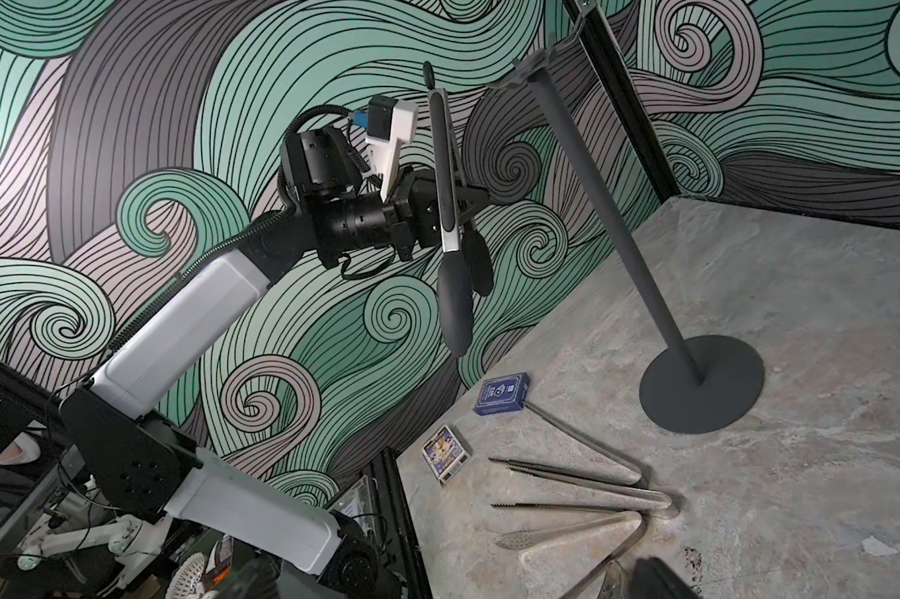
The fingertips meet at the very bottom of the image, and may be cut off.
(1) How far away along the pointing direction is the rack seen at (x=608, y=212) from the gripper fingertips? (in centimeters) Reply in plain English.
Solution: Roughly 38.0 cm ahead of the tips.
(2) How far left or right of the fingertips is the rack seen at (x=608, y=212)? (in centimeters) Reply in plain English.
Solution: Maybe 15.8 cm right.
